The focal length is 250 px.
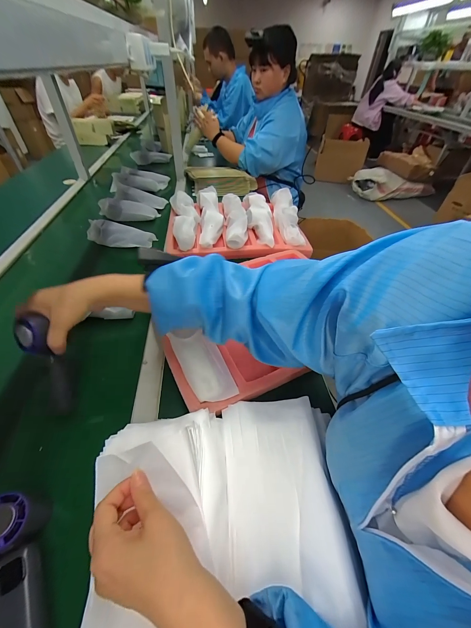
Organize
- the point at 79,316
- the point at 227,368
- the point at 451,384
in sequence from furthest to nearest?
the point at 227,368 → the point at 79,316 → the point at 451,384

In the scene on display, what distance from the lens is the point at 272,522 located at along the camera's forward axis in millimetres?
270

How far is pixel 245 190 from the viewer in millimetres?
1129

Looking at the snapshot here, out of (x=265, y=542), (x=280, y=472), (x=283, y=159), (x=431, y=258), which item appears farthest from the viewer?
(x=283, y=159)

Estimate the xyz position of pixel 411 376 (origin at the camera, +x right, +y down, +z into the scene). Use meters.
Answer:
(0.123, 0.043, 0.172)

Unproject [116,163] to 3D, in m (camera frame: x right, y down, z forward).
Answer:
(-0.712, -0.902, 1.483)

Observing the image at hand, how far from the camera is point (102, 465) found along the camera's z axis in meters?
0.29

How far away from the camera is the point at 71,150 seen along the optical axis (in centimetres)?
105.4

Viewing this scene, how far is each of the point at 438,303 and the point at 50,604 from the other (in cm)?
48.9

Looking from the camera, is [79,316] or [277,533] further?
[79,316]

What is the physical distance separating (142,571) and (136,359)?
50.4 cm

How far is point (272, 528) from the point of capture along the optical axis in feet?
0.88

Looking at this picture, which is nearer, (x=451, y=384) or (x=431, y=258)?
(x=451, y=384)

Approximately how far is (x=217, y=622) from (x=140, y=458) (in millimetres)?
148

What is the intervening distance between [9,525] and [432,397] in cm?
42.3

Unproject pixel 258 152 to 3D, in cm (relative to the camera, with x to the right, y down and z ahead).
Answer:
(10.6, -74.1, 113.1)

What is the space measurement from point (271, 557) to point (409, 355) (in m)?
0.25

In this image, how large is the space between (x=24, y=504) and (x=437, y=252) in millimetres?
479

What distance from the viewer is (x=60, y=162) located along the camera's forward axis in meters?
1.23

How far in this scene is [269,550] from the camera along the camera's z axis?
0.26 metres

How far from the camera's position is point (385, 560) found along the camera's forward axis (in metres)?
0.21

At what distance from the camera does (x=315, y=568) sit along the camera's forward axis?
0.26 metres
